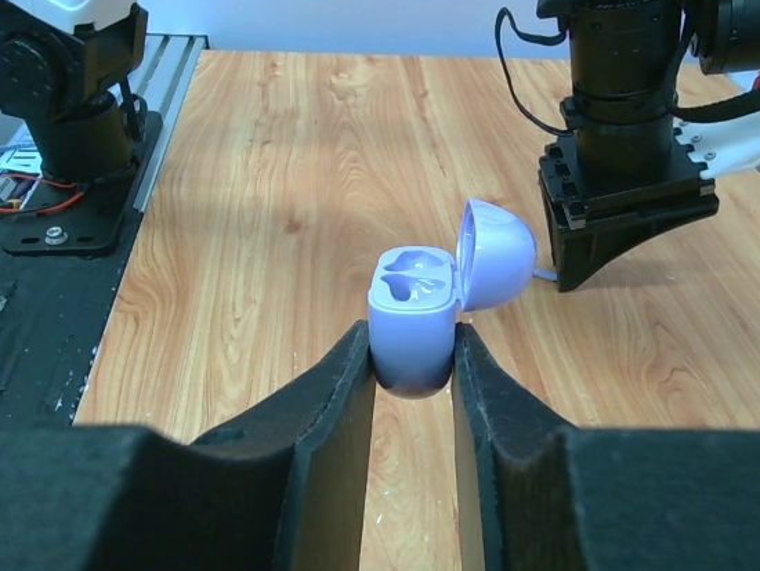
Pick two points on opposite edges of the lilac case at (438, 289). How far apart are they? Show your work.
True size ≈ 4.7 cm
Opposite edges: (374, 366), (504, 210)
Size in the image = √((504 − 374)² + (366 − 210)²) = 203 px
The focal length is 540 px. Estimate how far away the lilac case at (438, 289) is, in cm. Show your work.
Distance = focal length × true size / size in the image = 540 × 4.7 / 203 = 12.5 cm
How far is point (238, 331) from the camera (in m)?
0.35
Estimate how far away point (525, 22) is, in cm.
72.9
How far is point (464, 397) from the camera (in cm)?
9.5
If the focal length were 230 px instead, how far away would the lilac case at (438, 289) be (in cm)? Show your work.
Distance = focal length × true size / size in the image = 230 × 4.7 / 203 = 5.3 cm
